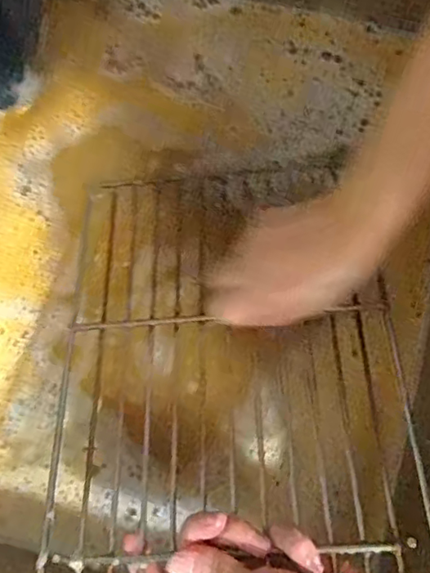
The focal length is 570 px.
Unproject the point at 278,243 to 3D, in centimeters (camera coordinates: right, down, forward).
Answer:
(4.3, -3.0, 38.0)

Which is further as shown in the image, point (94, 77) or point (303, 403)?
point (94, 77)

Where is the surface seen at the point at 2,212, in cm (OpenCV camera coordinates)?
(-19.2, -6.9, 51.8)

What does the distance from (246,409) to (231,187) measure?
19.4cm

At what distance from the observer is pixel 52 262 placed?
509 mm

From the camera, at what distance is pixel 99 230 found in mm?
512

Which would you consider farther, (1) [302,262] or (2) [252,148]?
(2) [252,148]

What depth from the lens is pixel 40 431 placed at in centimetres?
49.4

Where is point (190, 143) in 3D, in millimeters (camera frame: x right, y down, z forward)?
(-22, -133, 515)

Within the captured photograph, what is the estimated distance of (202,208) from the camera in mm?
504

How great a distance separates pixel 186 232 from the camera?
1.641 ft

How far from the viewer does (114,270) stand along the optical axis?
502 millimetres

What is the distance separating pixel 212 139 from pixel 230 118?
0.026 metres

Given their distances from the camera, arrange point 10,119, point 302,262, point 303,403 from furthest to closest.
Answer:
point 10,119 → point 303,403 → point 302,262

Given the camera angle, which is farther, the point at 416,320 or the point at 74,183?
the point at 74,183

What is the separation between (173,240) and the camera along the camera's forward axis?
501 mm

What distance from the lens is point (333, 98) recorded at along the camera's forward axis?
508 mm

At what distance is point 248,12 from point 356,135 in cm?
15.7

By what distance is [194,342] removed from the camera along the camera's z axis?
1.590 feet

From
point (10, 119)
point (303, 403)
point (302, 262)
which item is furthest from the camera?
point (10, 119)

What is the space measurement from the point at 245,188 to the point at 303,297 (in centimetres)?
14.8

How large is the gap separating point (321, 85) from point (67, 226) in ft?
0.874

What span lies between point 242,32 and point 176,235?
0.668 ft
